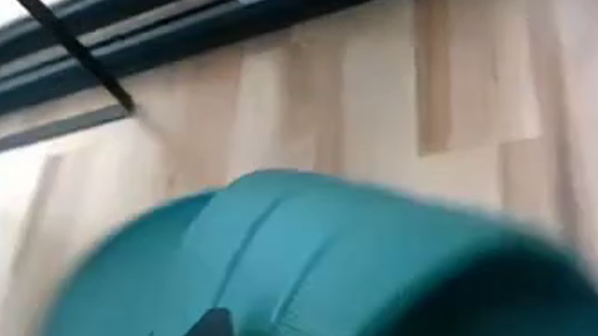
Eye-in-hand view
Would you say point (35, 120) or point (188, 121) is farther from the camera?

Point (35, 120) is farther.

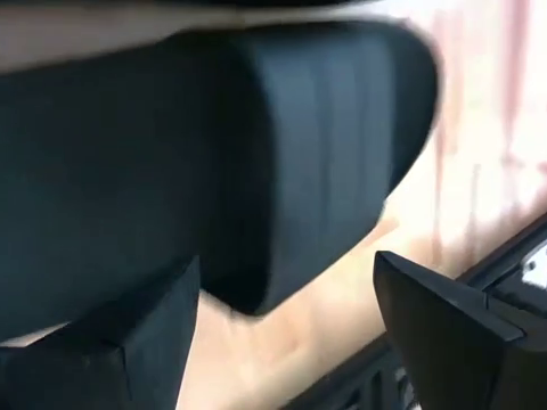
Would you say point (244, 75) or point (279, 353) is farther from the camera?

Point (279, 353) is farther.

